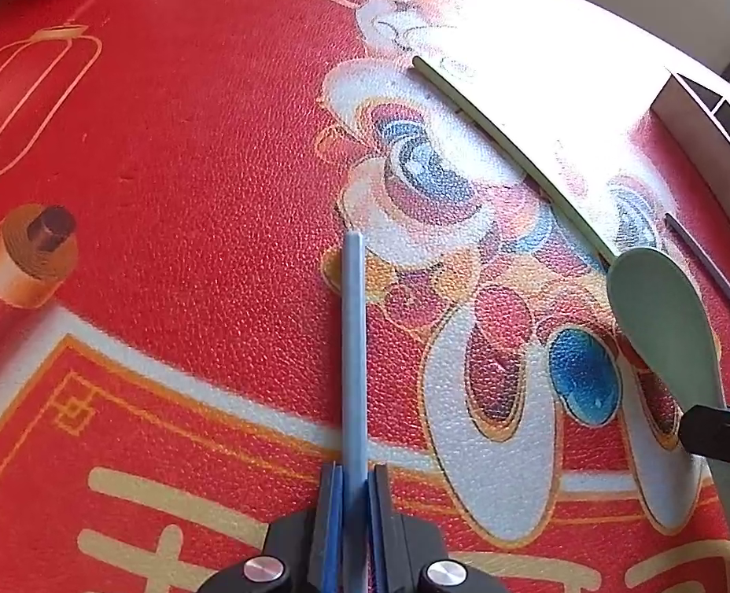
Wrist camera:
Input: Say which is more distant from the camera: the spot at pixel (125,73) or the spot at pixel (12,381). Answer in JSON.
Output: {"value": "spot at pixel (125,73)"}
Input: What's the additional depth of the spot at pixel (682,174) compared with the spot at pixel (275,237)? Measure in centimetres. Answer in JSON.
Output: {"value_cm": 11.2}
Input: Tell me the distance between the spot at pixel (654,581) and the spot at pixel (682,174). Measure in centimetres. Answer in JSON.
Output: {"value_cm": 26.6}
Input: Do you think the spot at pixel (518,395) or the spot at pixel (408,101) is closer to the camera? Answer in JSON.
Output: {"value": "spot at pixel (518,395)"}
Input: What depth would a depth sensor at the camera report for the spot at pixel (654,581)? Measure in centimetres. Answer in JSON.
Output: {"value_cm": 12.4}
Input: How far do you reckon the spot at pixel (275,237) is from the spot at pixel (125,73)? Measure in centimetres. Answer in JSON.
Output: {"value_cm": 13.3}
